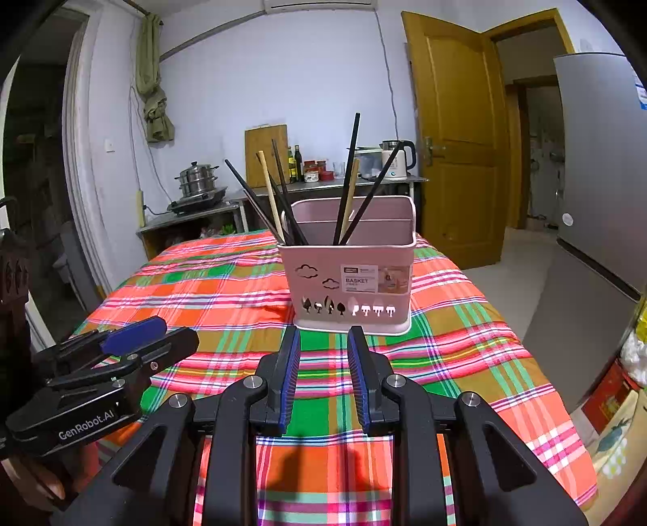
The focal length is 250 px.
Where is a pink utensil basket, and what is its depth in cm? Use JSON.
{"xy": [358, 282], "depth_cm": 25.6}
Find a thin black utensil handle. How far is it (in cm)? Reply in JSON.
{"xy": [344, 242], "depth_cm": 24.2}
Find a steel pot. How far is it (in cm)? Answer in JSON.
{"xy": [196, 179], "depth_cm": 133.9}
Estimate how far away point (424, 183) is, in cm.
140.7
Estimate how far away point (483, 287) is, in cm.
149.8
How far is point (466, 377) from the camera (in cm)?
19.6
